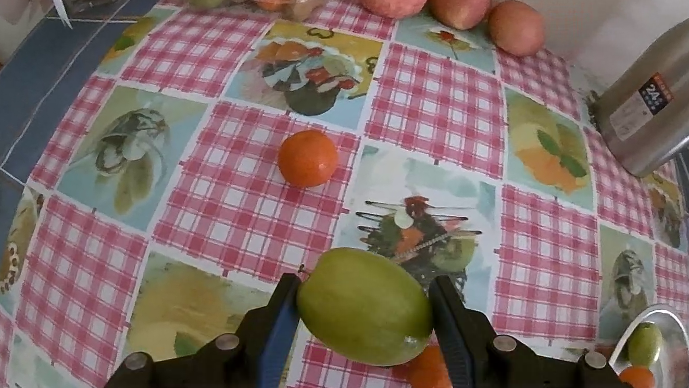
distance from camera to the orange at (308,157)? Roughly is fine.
191 millimetres.

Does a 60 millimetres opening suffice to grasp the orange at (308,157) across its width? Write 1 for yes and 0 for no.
1

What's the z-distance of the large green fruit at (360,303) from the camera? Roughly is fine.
92 millimetres.

